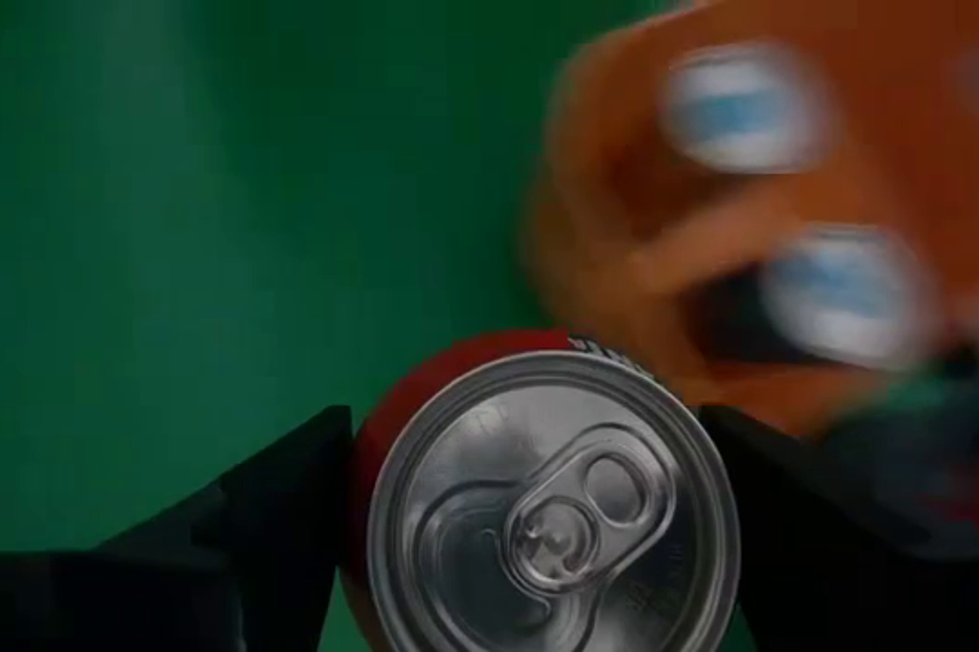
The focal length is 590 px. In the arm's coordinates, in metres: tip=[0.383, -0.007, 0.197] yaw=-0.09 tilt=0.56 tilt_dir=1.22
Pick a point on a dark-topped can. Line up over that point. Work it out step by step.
Dark-topped can: pixel (546, 515)
Going straight down, the gripper lands at: (515, 428)
Gap right in the image ≈ -0.001 m
Gap up in the image ≈ -0.013 m
Image right, in the arm's axes = (cos(yaw), sin(yaw)) = (cos(-0.09), sin(-0.09)) = (0.996, -0.090)
Image up, in the arm's axes = (-sin(yaw), cos(yaw)) = (0.090, 0.996)
Move = gap right * image right + gap up * image up = -0.001 * (0.996, -0.090) + (-0.013) * (0.090, 0.996) = (-0.002, -0.013) m
Goal = tip + move = (0.383, -0.007) + (-0.002, -0.013) = (0.381, -0.020) m
Distance to move = sqrt((-0.002)^2 + (-0.013)^2) = 0.013 m
Lined up to begin with (within 0.02 m)? 0.013 < 0.02, so yes
